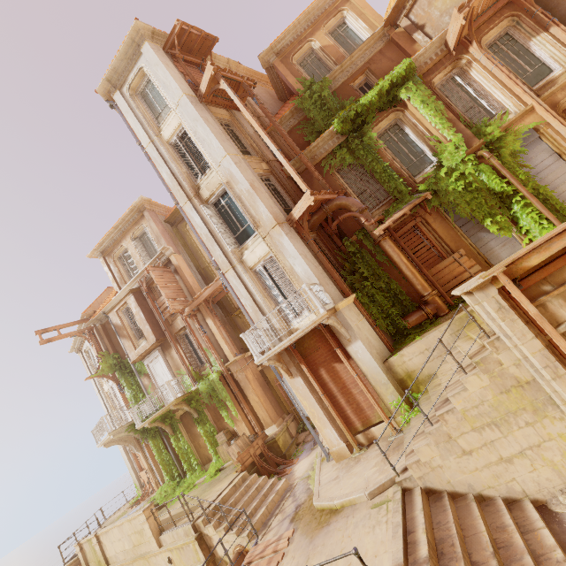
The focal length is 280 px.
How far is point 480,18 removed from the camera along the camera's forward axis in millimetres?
11273

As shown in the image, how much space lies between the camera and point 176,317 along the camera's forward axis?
18.6 m

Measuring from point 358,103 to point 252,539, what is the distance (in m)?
16.8

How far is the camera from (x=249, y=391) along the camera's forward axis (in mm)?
15820

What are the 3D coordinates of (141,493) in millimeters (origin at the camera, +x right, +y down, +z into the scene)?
(-10070, 15058, 20203)

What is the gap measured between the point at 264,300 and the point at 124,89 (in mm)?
13300

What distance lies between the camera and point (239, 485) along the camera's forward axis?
1191 centimetres

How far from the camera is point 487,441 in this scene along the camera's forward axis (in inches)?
254

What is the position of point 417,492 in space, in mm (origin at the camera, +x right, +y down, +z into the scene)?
(3243, 5029, 6805)

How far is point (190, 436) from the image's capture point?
58.0ft

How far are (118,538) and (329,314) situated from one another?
1452 centimetres

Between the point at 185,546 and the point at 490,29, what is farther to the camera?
the point at 490,29

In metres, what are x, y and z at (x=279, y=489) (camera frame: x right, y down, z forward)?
(-0.12, 8.00, 10.96)

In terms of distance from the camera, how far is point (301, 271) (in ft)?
34.9

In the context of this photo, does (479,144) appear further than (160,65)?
No

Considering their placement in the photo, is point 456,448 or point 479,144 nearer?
point 456,448

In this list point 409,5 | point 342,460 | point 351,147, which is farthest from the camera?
point 409,5

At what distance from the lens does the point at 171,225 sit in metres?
20.4

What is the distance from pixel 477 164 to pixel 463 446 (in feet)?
32.6

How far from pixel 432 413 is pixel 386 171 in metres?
9.37

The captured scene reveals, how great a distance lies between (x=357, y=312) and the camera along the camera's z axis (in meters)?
10.4

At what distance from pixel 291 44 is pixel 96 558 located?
29.3 meters

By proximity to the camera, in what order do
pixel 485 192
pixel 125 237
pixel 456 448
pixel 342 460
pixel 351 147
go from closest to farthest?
pixel 456 448 < pixel 342 460 < pixel 485 192 < pixel 351 147 < pixel 125 237
